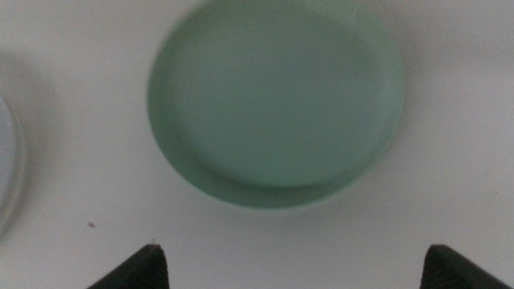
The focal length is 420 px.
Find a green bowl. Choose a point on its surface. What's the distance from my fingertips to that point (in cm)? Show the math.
Where the fingertips would meet: at (294, 276), depth: about 11.9 cm
Green bowl: at (276, 89), depth: about 32.6 cm
Forward = object depth - fingertip depth = 32.6 - 11.9 = 20.7 cm
Right of the fingertips: about -0.3 cm
Down from the fingertips: about -9.1 cm
Distance = sqrt(forward^2 + right^2 + down^2) = sqrt(20.7^2 + (-0.3)^2 + (-9.1)^2) = 22.6 cm
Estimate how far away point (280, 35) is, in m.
0.34
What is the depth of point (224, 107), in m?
0.33
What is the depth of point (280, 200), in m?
0.29
